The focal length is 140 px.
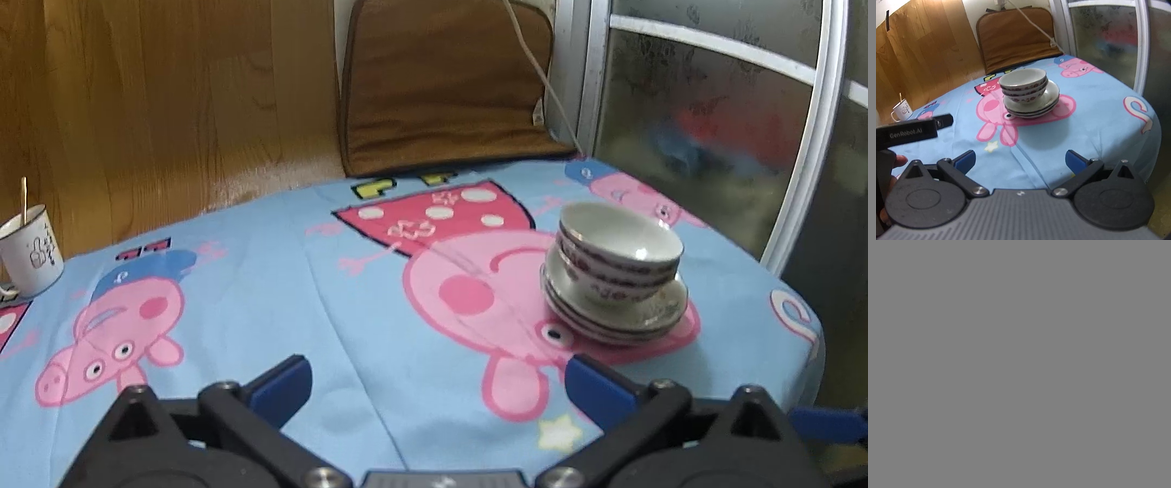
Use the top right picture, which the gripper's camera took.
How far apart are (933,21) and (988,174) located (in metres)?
0.66

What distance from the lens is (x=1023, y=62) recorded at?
549mm

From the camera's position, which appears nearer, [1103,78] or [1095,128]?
[1095,128]

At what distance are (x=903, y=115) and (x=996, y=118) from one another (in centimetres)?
53.2

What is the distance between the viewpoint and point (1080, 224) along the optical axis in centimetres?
3.4

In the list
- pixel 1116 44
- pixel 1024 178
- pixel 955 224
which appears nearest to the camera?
pixel 955 224

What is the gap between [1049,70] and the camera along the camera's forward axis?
0.43 meters

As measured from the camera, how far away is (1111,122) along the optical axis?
220mm

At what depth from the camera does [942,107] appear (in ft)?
1.45

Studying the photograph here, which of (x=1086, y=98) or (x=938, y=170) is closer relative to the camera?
(x=938, y=170)

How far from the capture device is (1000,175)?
201mm

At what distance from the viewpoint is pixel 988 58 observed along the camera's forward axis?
598mm

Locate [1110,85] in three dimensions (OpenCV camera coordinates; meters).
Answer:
(0.236, -0.084, 0.293)

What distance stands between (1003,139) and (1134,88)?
424 mm

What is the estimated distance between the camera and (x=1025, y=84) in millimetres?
223

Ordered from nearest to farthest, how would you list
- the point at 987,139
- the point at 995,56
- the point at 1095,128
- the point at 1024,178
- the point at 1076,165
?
the point at 1076,165
the point at 1024,178
the point at 1095,128
the point at 987,139
the point at 995,56

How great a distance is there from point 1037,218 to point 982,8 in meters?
0.70

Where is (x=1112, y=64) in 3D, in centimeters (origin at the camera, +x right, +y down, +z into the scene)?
(38.1, -22.0, 44.0)

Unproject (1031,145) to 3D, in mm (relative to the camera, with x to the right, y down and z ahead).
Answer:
(21, 46, 228)

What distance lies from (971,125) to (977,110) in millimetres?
58

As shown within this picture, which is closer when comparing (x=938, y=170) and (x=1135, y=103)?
(x=938, y=170)

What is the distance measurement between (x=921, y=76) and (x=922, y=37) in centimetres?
19.8

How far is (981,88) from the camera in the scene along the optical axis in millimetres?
464
